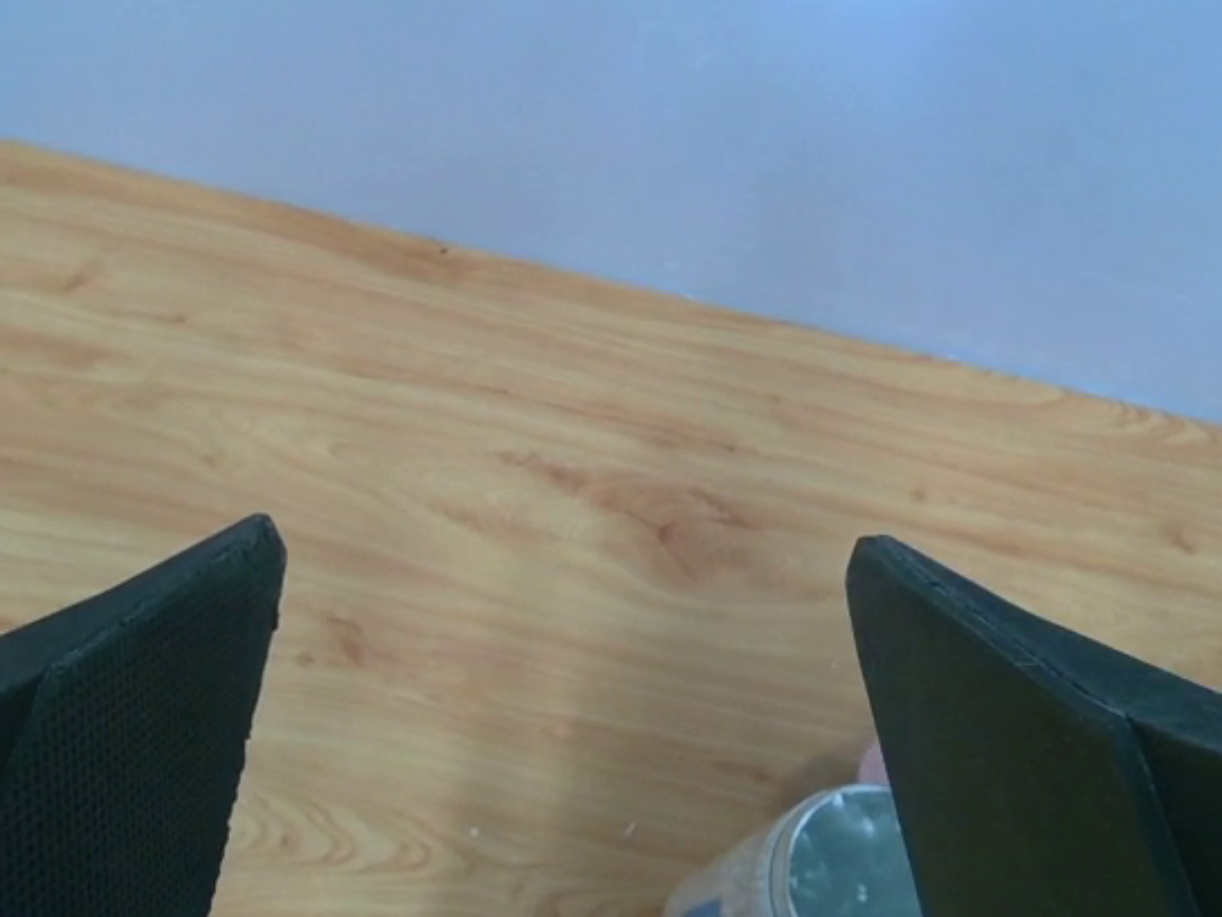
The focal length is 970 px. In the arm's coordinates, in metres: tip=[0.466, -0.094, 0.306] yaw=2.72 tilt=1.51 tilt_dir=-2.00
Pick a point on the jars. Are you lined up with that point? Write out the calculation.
Jars: at (856, 875)
Spot straight below the gripper: (458, 901)
Gap right in the image ≈ 0.101 m
Gap up in the image ≈ -0.015 m, after correcting for the viewing angle (in raw pixels, the point is above the landing spot)
Image right, in the arm's axes = (cos(yaw), sin(yaw)) = (cos(2.72), sin(2.72)) = (-0.912, 0.409)
Image up, in the arm's axes = (-sin(yaw), cos(yaw)) = (-0.409, -0.912)
Move = gap right × image right + gap up × image up = 0.101 × (-0.912, 0.409) + (-0.015) × (-0.409, -0.912) = (-0.086, 0.055) m
Goal = tip + move = (0.466, -0.094) + (-0.086, 0.055) = (0.380, -0.039) m
Length of the move = √((-0.086)² + 0.055²) = 0.102 m
Lined up (within 0.02 m)? 0.102 ≥ 0.02, so no
